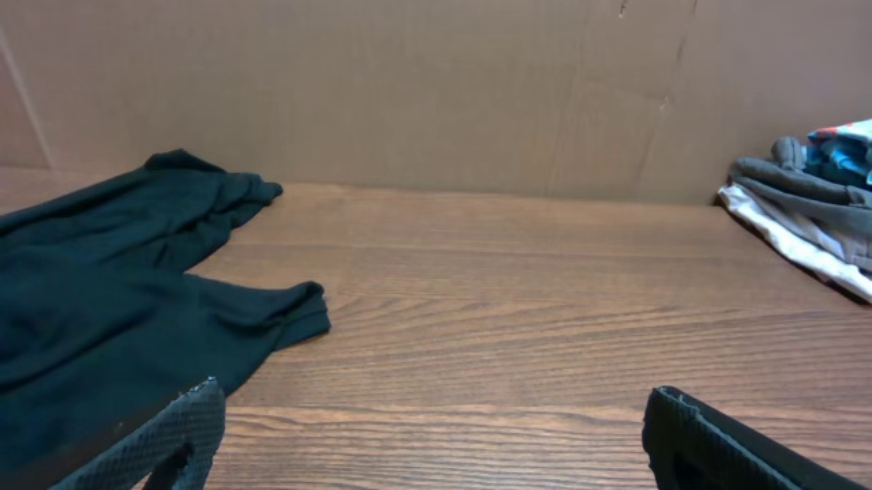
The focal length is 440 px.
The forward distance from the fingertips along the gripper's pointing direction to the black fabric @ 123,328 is 19 cm.
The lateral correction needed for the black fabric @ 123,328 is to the left.
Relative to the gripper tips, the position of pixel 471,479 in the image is lower.
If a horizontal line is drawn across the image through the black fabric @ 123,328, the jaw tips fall below it.
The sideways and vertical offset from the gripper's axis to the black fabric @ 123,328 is 23 cm left and 12 cm down.
